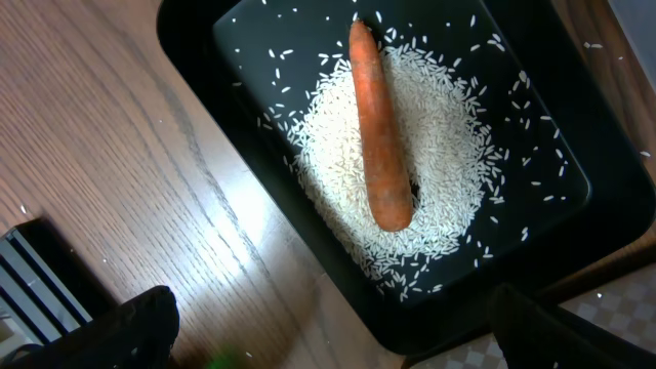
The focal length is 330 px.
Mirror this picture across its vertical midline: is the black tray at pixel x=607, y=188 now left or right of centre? Left
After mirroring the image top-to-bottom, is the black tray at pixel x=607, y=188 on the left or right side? Right
